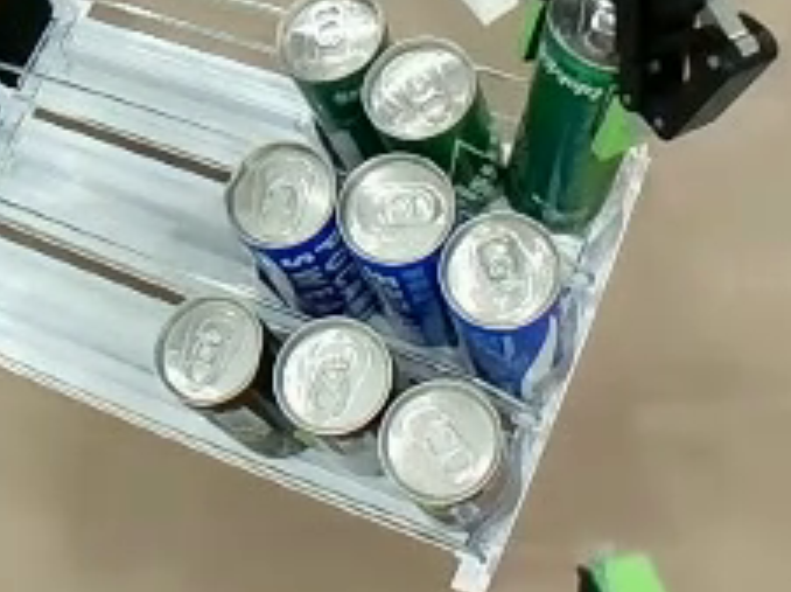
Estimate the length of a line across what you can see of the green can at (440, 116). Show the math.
True size: about 7.8 cm
Endpoints: (382, 58), (498, 175)
Apparent size = sqrt((498 - 382)^2 + (175 - 58)^2) = 165 px
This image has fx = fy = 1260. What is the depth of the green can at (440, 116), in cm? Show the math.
Depth = focal length * true size / apparent size = 1260 * 7.8 / 165 = 59.6 cm
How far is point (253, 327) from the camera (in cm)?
54.7
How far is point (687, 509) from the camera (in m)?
0.586
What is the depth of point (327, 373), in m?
0.531
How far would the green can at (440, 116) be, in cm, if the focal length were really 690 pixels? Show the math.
Depth = focal length * true size / apparent size = 690 * 7.8 / 165 = 32.6 cm
